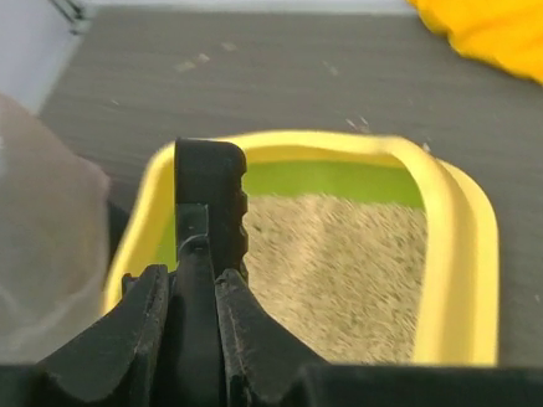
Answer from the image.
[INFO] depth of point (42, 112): 30.2 inches
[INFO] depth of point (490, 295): 14.2 inches
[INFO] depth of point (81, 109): 28.9 inches
